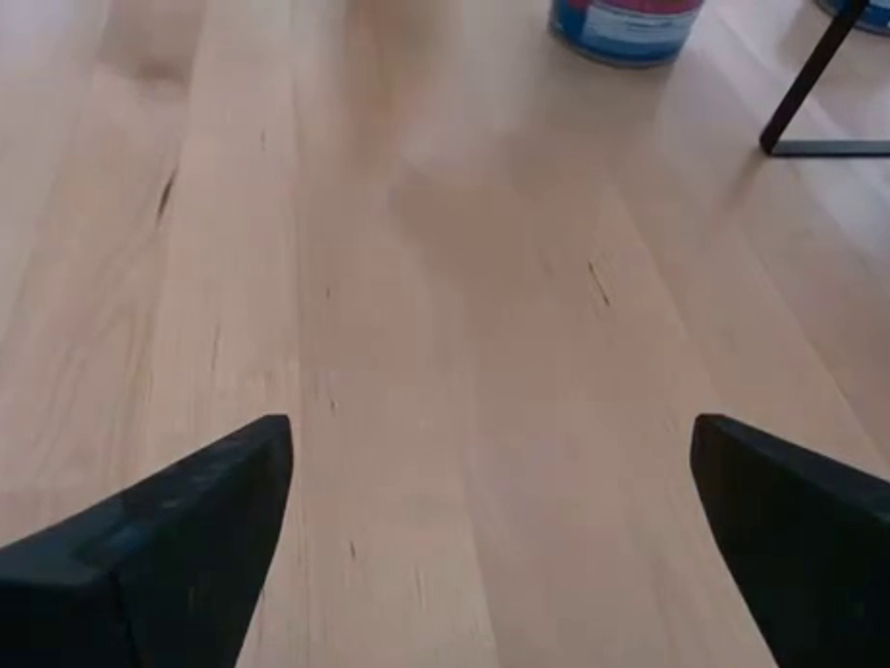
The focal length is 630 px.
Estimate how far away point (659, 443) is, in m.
0.204
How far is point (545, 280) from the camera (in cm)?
24.3
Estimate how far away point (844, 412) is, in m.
0.218
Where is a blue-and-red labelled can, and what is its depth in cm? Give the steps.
Position in the image: (628, 31)
Opposite edges: (556, 33), (688, 33)
Apparent size = 688 - 556 = 132 px
Physical size ≈ 7.2 cm
Depth = focal length * physical size / apparent size = 630 * 7.2 / 132 = 34.4 cm
